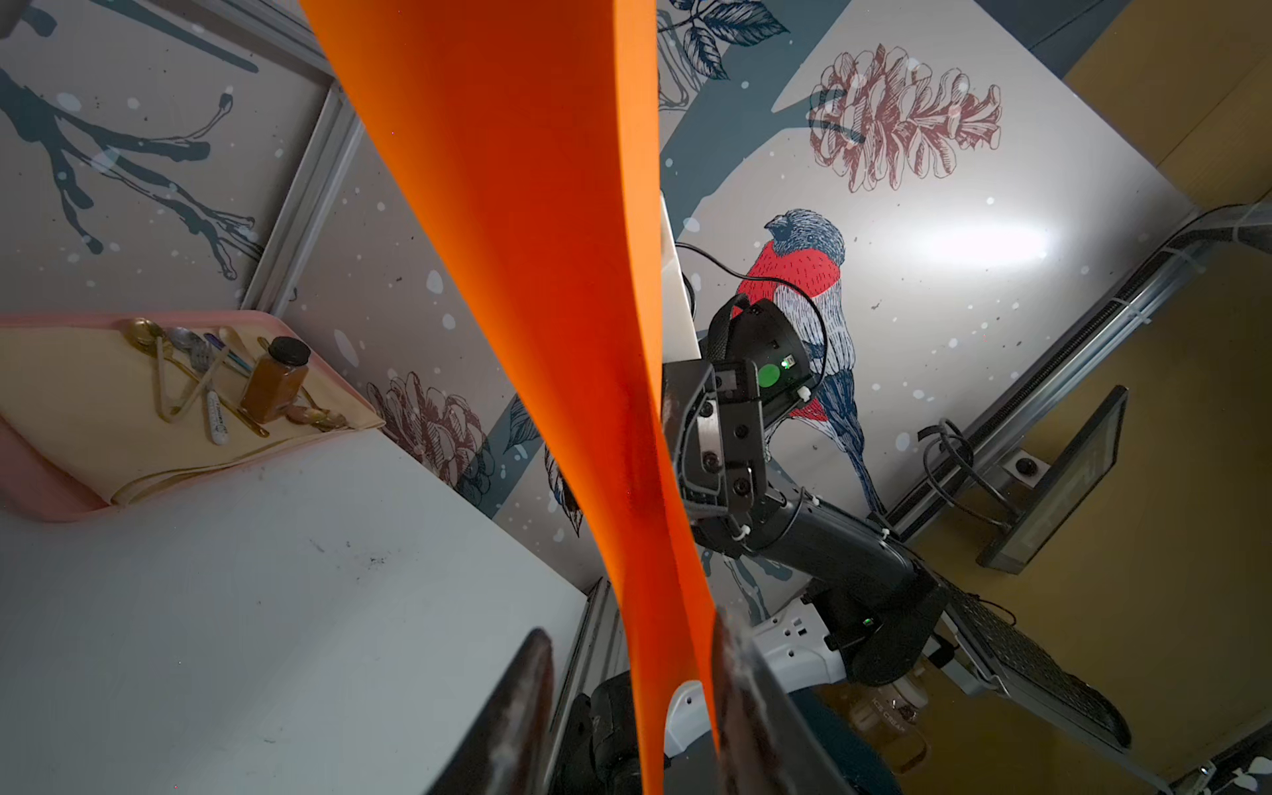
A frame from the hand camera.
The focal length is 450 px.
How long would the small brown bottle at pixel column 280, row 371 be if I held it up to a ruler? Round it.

Looks like 0.12 meters.

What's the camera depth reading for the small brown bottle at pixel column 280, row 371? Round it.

Depth: 0.57 meters.

